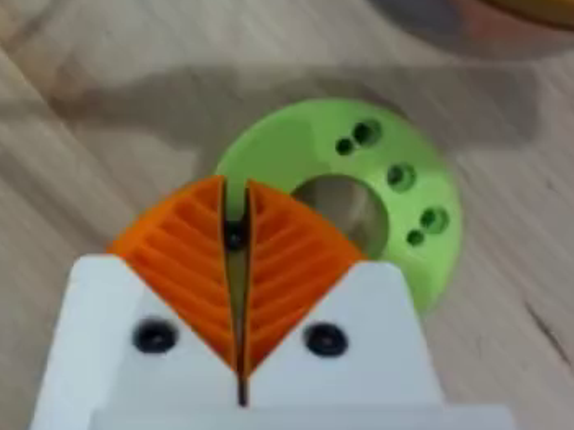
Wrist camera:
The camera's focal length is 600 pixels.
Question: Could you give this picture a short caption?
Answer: A gripper with orange ribbed fingers closes in on a bright green ring on a wooden surface.

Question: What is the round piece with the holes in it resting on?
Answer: The green ring is lying on a light wooden surface.

Question: In this image, is the point at (381, 177) over 10 centimeters away from the camera?
Answer: Yes

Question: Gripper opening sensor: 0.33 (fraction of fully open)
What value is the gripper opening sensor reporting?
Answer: The gripper opening sensor reads 0.33 as a fraction of fully open.

Question: Which of the point at (551, 367) and the point at (349, 350) is the camera farther from? Use a full sentence.
Answer: Of the point at (551, 367) and the point at (349, 350), the one sitting further away is the point at (551, 367).

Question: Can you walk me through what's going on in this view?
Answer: A white gripper with two orange ribbed fingers reaches in from the bottom, with its fingertips at the edge of a flat green ring that has a large central opening and several smaller holes. The ring lies on pale wood, with a soft shadow across it. Part of a rounded, shiny object shows in the top right corner.

